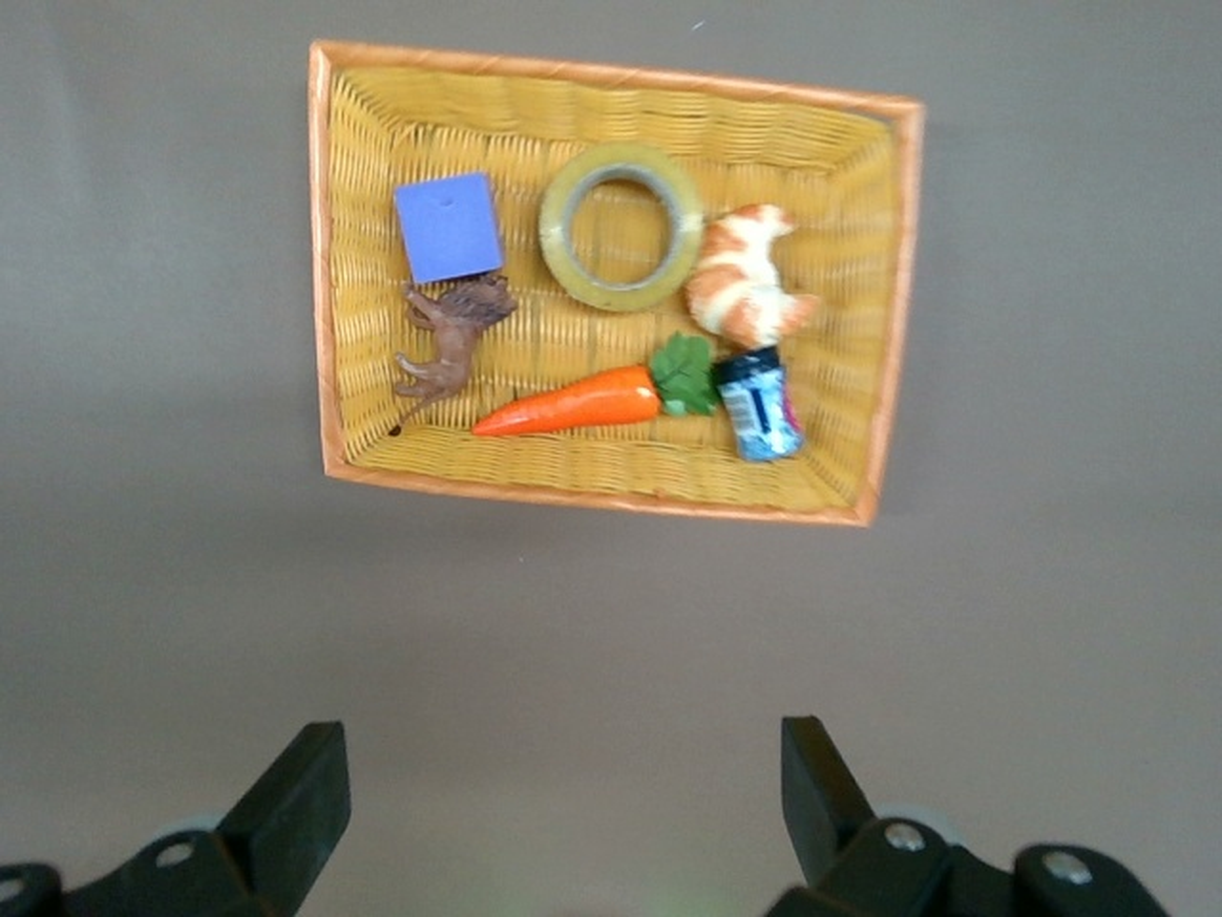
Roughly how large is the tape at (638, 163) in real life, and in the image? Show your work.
Physical size: about 10.8 cm
Edges: (622, 144), (622, 310)
Size in the image = 310 - 144 = 166 px
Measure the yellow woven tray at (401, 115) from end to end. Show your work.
Physical size: about 39.4 cm
Edges: (315, 261), (906, 312)
Size in the image = sqrt((906 - 315)^2 + (312 - 261)^2) = 593 px
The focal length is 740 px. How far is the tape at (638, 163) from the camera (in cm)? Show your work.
Depth = focal length * physical size / size in the image = 740 * 10.8 / 166 = 48.1 cm
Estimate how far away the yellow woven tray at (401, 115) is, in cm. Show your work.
Depth = focal length * physical size / size in the image = 740 * 39.4 / 593 = 49.2 cm
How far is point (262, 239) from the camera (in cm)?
54.5
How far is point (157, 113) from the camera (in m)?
0.527
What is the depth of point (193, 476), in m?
0.579
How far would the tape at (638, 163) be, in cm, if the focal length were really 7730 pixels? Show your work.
Depth = focal length * physical size / size in the image = 7730 * 10.8 / 166 = 502.9 cm
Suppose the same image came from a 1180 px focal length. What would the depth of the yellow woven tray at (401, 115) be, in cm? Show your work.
Depth = focal length * physical size / size in the image = 1180 * 39.4 / 593 = 78.4 cm
